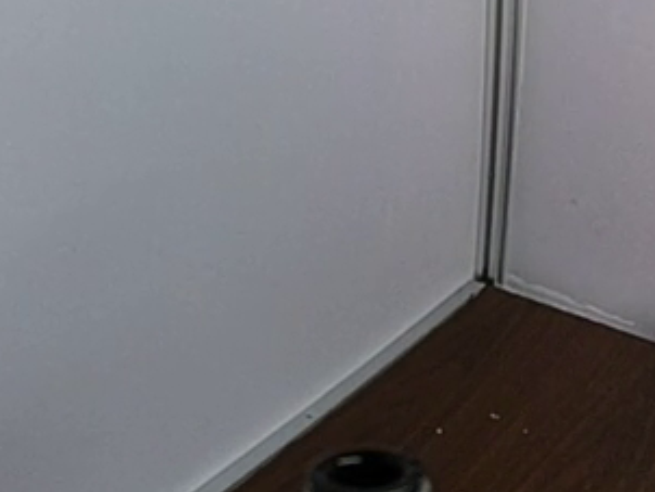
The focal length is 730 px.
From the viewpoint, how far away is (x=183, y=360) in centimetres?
57.8

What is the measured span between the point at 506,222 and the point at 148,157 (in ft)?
1.81

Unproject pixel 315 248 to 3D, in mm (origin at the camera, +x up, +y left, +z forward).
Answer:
(-2, 11, 676)

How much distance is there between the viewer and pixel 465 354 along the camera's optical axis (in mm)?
779

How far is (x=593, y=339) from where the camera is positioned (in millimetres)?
787

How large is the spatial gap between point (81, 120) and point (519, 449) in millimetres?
470

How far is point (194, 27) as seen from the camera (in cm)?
49.9

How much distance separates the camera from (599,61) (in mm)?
760

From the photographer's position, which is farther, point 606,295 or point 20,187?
point 606,295

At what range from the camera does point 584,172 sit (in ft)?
2.70

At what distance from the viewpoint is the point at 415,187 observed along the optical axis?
78.3cm

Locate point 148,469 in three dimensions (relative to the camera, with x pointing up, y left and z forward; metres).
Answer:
(-0.186, 0.150, 0.580)

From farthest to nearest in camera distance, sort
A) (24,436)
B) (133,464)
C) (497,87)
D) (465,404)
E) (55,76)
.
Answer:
(497,87) → (465,404) → (133,464) → (24,436) → (55,76)

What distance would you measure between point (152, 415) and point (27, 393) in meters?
0.12

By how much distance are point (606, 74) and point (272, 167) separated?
1.349 feet

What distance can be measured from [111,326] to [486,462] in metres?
0.35

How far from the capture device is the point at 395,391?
0.73m

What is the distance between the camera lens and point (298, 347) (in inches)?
27.36

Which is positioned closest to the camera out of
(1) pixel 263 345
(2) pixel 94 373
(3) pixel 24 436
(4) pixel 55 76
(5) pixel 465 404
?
(4) pixel 55 76

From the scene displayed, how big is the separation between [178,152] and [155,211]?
0.05 metres

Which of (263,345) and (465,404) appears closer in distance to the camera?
(263,345)

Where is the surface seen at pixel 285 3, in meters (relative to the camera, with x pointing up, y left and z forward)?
(0.193, 0.035, 0.560)

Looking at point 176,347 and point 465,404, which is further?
point 465,404
